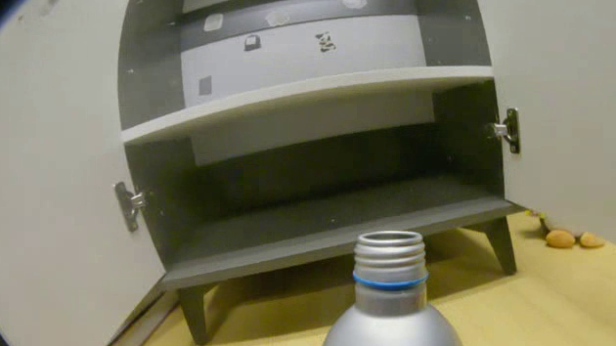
Input: Now find how far the spot at (x=451, y=54) is from the pale wood counter near (x=605, y=331).
(A) 23.2 centimeters
(B) 50.7 centimeters
Output: (B)
Input: which of the pale wood counter near (x=605, y=331) and the spot at (x=451, y=54) does the camera see from farther away
(A) the spot at (x=451, y=54)
(B) the pale wood counter near (x=605, y=331)
Output: (A)
Input: how far apart the spot at (x=247, y=332) and the spot at (x=133, y=190)
(A) 25.7 centimeters
(B) 162.1 centimeters
(C) 87.7 centimeters
(D) 47.4 centimeters
Output: (A)
Input: Can you tell how far the spot at (x=456, y=108) is from the camera?
(A) 43.4 centimeters
(B) 19.9 centimeters
Output: (A)
Input: What's the depth of the spot at (x=407, y=271) in this frame?
(A) 9.0 centimeters
(B) 6.2 centimeters
(C) 4.3 centimeters
Output: (A)
Input: which one is more distant the spot at (x=481, y=323) or the spot at (x=247, y=332)
(A) the spot at (x=481, y=323)
(B) the spot at (x=247, y=332)
Output: (B)
